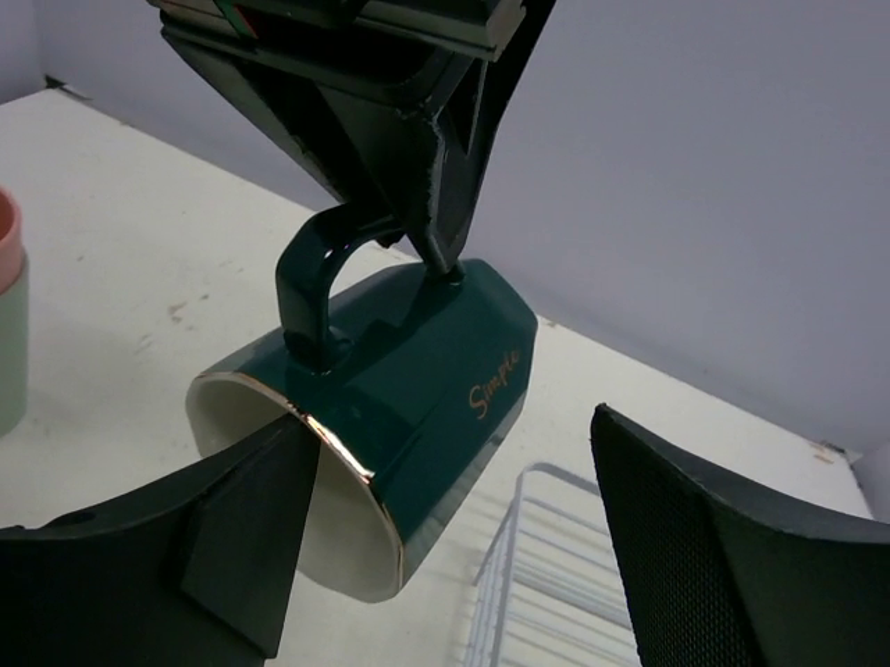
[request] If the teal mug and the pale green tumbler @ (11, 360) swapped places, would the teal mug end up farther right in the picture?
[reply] No.
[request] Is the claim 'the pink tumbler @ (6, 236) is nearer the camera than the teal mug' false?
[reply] Yes.
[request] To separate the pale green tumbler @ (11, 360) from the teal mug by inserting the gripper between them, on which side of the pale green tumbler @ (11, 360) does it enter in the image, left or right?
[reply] Right.
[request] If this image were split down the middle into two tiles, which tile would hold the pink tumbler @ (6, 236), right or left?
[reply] Left.
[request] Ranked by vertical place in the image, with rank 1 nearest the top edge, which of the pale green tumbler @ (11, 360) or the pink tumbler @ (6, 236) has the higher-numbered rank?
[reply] The pale green tumbler.
